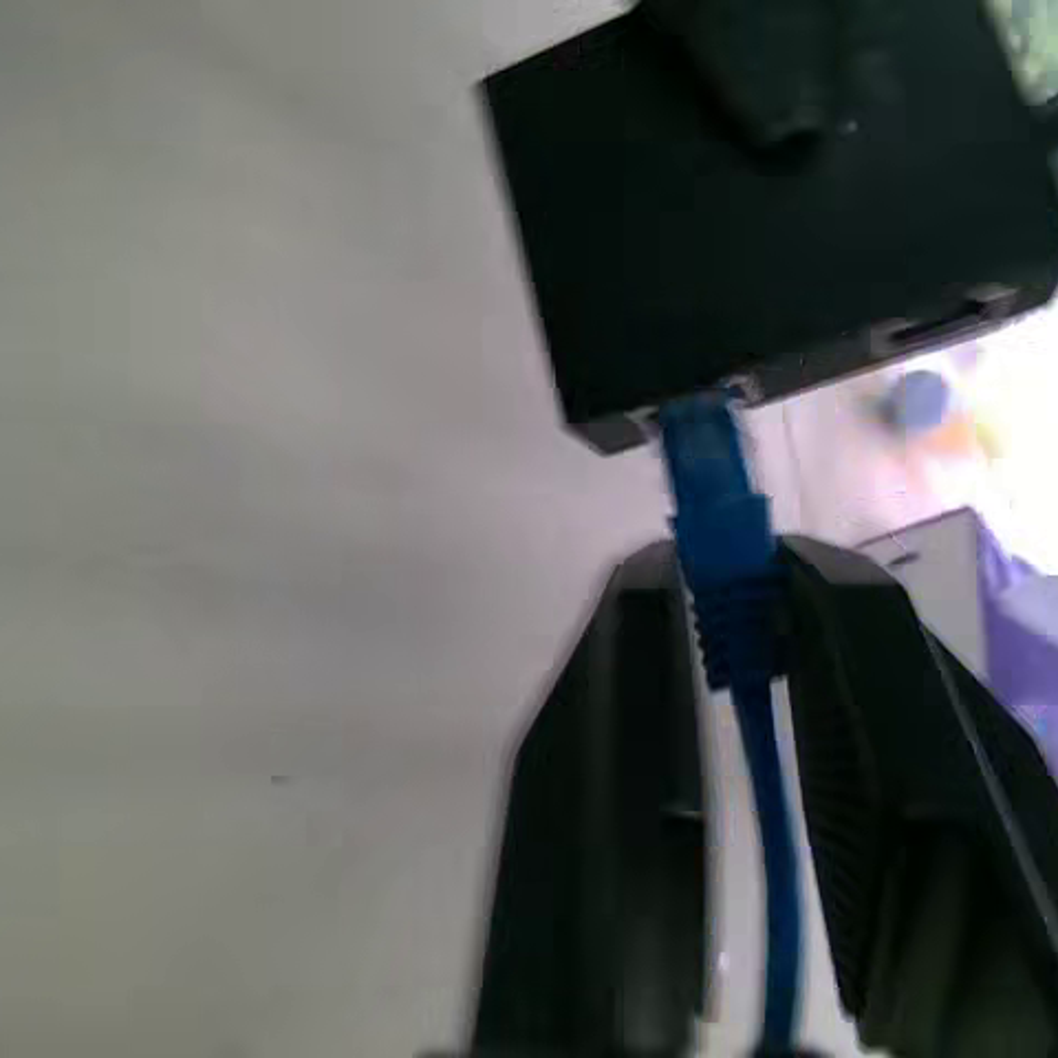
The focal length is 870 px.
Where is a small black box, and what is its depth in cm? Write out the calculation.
Location: (695, 258)
Edge pixels: (527, 262), (1024, 102)
Size in pixels = √((1024 − 527)² + (262 − 102)²) = 522 px
Physical size ≈ 5.7 cm
Distance = focal length × physical size / size in pixels = 870 × 5.7 / 522 = 9.5 cm
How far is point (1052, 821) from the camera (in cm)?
6.2
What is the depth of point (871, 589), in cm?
7.8
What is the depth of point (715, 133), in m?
0.098
